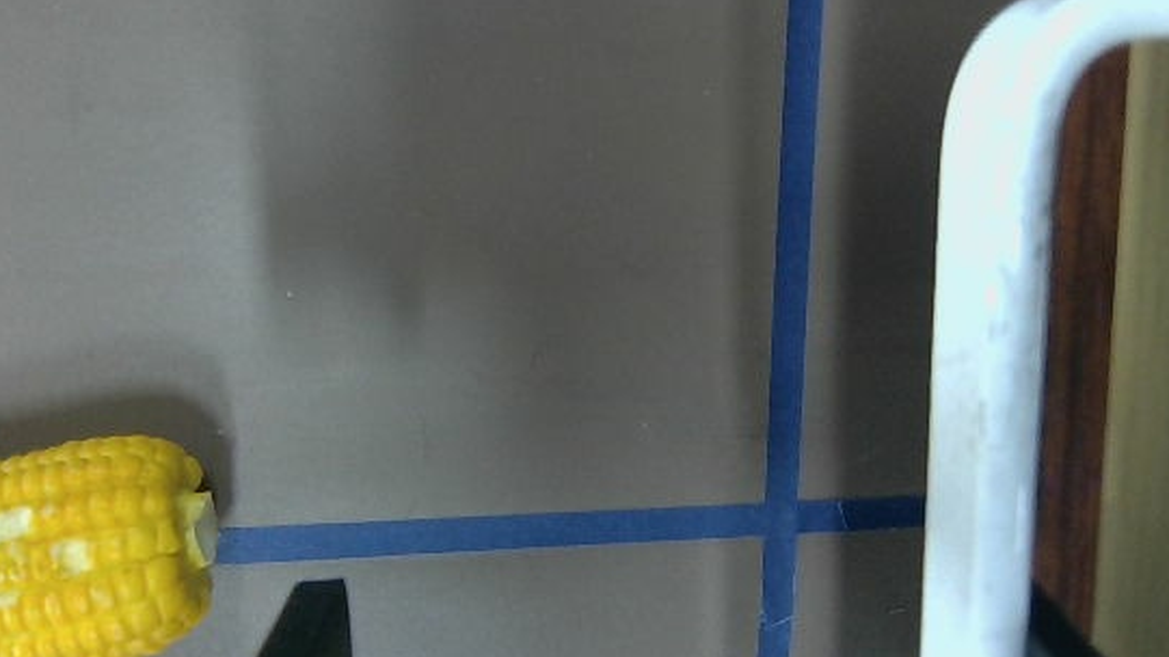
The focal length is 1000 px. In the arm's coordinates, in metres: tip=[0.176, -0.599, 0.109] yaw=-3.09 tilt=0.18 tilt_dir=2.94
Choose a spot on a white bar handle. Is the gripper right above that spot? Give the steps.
White bar handle: pixel (1023, 65)
Going straight down, the gripper lands at: (545, 393)
Offset right in the picture ≈ 0.050 m
Offset up in the picture ≈ 0.084 m
Picture right, in the arm's axes = (cos(yaw), sin(yaw)) = (cos(-3.09), sin(-3.09)) = (-0.999, -0.052)
Picture up, in the arm's axes = (-sin(yaw), cos(yaw)) = (0.052, -0.999)
Move = offset right × picture right + offset up × picture up = 0.050 × (-0.999, -0.052) + 0.084 × (0.052, -0.999) = (-0.046, -0.087) m
Target = tip + move = (0.176, -0.599) + (-0.046, -0.087) = (0.130, -0.686) m
Length of the move = √((-0.046)² + (-0.087)²) = 0.098 m
Lined up (within 0.02 m)? 0.098 ≥ 0.02, so no
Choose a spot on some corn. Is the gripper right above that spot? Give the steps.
Corn: pixel (48, 567)
Going straight down, the gripper lands at: (545, 393)
Offset right in the picture ≈ -0.110 m
Offset up in the picture ≈ -0.014 m
Picture right, in the arm's axes = (cos(yaw), sin(yaw)) = (cos(-3.09), sin(-3.09)) = (-0.999, -0.052)
Picture up, in the arm's axes = (-sin(yaw), cos(yaw)) = (0.052, -0.999)
Move = offset right × picture right + offset up × picture up = -0.110 × (-0.999, -0.052) + (-0.014) × (0.052, -0.999) = (0.109, 0.020) m
Target = tip + move = (0.176, -0.599) + (0.109, 0.020) = (0.285, -0.579) m
Length of the move = √(0.109² + 0.020²) = 0.111 m
Lined up (within 0.02 m)? 0.111 ≥ 0.02, so no
